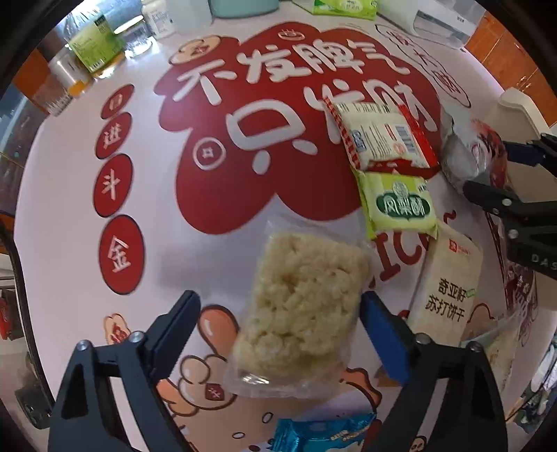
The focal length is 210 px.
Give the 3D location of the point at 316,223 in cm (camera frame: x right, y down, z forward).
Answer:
(2.6, -0.8, 13.9)

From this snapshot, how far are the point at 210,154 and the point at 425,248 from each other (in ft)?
0.587

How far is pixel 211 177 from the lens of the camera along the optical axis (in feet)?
0.479

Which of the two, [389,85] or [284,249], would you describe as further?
[389,85]

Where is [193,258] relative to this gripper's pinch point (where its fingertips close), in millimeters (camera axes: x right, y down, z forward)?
(-55, -19, 5)

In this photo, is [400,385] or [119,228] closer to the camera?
[400,385]

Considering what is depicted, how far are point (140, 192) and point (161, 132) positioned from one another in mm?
59

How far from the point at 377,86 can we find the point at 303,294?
0.708 feet

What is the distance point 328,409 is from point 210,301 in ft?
0.382

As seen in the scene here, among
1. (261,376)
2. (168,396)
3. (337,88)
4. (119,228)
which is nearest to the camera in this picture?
(261,376)

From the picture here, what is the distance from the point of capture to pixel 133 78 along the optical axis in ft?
0.590

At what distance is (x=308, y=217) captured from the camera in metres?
0.139

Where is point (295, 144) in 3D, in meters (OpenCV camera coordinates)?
(0.014, -0.068, 0.150)

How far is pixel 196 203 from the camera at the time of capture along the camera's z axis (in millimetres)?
142

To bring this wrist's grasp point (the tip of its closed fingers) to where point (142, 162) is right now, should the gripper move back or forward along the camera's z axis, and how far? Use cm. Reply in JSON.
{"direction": "forward", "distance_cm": 2.0}

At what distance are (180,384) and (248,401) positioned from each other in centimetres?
5.2

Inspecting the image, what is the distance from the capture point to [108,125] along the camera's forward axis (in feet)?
0.537

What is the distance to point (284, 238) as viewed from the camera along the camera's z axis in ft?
0.366

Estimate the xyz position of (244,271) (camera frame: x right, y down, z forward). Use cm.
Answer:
(-2.0, 2.3, 13.3)

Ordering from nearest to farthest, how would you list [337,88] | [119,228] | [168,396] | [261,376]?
[261,376] < [168,396] < [119,228] < [337,88]

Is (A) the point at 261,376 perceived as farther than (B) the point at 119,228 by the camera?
No

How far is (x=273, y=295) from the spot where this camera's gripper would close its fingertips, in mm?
27

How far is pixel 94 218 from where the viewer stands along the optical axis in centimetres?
14.3

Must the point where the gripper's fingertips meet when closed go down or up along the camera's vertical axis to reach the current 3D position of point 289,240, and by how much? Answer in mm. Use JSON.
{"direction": "up", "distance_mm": 32}

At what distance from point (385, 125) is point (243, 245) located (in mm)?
141

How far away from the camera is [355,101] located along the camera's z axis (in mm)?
160

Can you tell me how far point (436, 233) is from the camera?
4.82 inches
